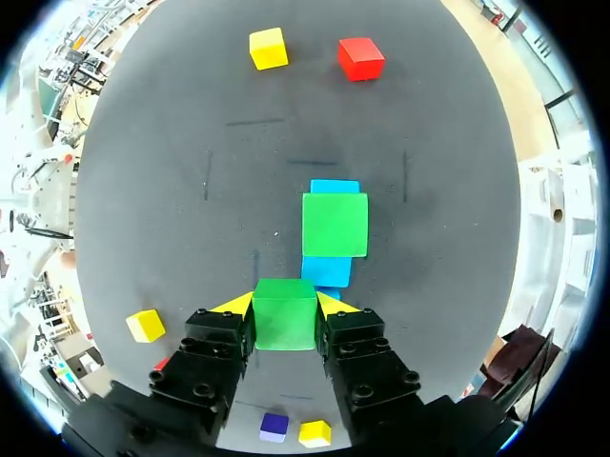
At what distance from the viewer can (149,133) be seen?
171 mm

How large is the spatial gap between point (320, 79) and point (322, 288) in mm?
172

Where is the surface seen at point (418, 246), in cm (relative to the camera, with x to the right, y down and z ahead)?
(10.2, 2.0, 13.8)

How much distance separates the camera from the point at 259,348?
0.092 metres

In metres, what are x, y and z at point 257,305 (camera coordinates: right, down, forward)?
(-0.015, 0.037, 0.084)

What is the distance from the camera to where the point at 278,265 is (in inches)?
6.04

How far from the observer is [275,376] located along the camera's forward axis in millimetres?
156

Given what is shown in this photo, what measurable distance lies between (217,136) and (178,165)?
0.047 m

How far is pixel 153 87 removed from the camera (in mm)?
172

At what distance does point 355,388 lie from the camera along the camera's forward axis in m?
0.041

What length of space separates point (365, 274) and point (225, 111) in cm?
18.5

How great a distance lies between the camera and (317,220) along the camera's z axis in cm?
9.0

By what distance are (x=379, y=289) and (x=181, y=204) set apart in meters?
0.186

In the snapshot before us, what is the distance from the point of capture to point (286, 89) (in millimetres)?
150

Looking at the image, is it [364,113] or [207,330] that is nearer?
[207,330]

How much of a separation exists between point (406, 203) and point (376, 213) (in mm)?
27

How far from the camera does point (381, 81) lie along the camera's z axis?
13.8 centimetres

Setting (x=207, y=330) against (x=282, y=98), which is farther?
(x=282, y=98)

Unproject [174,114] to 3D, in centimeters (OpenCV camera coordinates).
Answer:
(-12.4, -11.4, 16.6)

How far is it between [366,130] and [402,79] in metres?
0.079
